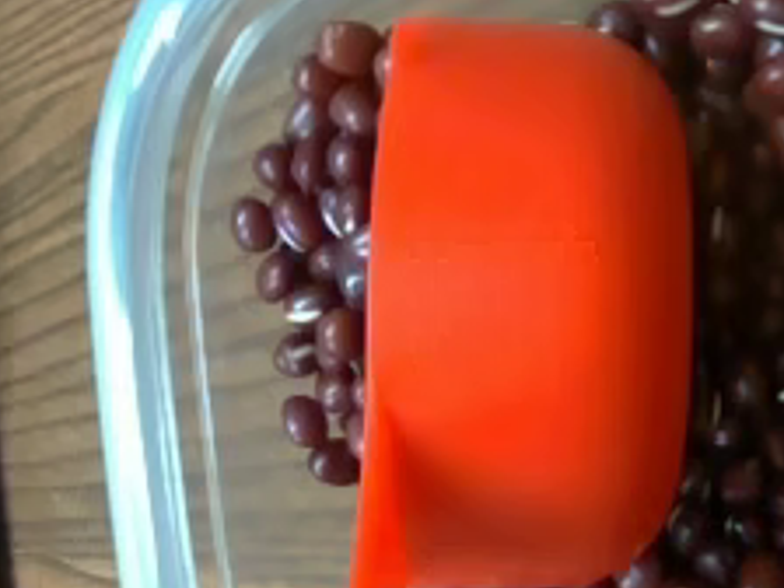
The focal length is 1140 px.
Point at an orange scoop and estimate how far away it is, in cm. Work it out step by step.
Pixel: (533, 190)
Endpoints: (367, 382), (689, 405)
Size in the image = sqrt((689 - 367)^2 + (405 - 382)^2) = 323 px
Real size: about 3.3 cm
Depth = focal length * real size / size in the image = 1140 * 3.3 / 323 = 11.6 cm
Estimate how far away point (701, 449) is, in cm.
13.9
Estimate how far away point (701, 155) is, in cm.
13.1
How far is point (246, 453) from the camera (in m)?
0.24
